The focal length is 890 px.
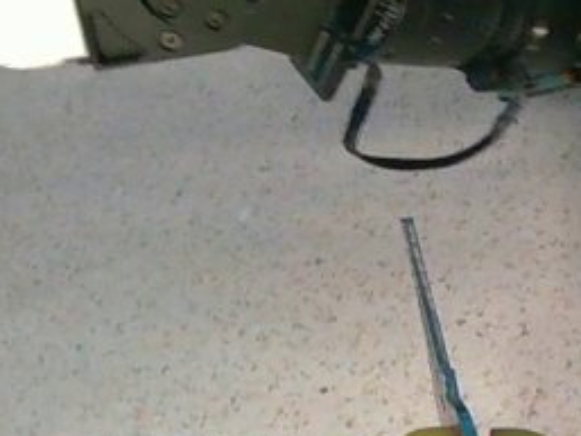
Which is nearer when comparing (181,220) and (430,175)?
(430,175)

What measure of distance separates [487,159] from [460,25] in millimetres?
158

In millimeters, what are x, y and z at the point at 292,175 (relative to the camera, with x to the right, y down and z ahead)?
(3, -25, 517)

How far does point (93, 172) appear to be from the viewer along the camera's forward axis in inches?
25.03

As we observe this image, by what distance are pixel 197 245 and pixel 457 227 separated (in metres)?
0.168

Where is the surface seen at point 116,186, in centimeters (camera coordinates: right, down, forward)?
(-11.0, -2.2, 61.0)

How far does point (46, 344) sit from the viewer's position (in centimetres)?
55.2

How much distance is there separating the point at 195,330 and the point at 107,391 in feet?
0.185

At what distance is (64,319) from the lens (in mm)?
557

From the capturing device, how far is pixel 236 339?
1.526 ft

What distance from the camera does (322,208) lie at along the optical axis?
48.6 cm

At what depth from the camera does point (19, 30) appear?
0.259m

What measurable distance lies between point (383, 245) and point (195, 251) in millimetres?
127

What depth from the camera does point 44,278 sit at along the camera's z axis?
0.595 m

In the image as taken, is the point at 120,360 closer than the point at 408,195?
No

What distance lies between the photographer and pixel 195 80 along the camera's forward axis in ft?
2.090

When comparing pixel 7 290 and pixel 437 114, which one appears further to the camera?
pixel 7 290

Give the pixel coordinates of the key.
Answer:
[432, 324]
